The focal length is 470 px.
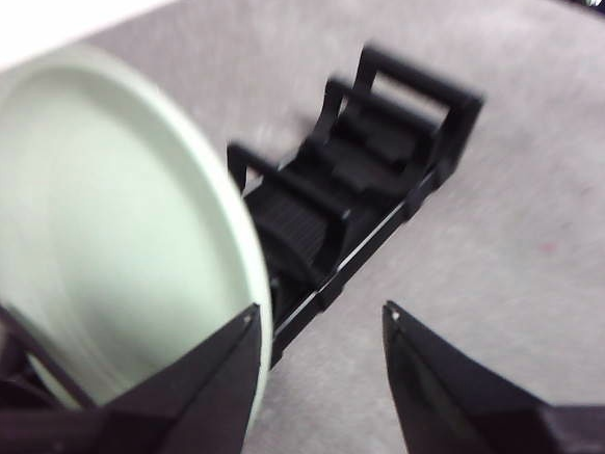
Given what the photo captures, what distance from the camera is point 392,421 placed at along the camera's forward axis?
0.957ft

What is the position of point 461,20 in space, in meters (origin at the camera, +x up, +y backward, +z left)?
(0.278, -0.625, -0.212)

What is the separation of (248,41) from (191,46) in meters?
0.07

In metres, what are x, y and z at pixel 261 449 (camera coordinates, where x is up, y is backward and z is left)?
(-0.130, -0.280, 0.024)

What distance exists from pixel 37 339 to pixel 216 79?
13.56 inches

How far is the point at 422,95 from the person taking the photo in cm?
40.0

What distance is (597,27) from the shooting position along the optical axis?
2.075 ft

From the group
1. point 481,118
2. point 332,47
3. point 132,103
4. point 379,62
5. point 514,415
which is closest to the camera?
point 514,415

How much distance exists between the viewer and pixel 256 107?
19.04 inches

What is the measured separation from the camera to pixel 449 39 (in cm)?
59.0

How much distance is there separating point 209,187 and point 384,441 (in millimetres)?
200

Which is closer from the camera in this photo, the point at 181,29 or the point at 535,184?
the point at 535,184

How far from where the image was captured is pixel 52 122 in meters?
0.23

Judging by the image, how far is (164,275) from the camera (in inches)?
9.10

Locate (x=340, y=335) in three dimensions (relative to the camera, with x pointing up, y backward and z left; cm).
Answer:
(-7.5, -32.7, -2.6)

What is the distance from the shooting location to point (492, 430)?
0.256ft

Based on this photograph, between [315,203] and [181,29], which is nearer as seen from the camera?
[315,203]

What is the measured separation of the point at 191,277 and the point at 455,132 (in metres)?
0.27

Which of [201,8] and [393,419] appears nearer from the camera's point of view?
[393,419]

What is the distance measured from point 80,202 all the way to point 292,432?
178 millimetres

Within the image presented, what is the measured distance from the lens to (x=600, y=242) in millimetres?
388

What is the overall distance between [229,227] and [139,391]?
3.57 inches

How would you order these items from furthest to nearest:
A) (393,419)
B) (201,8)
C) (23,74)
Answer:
(201,8) → (393,419) → (23,74)
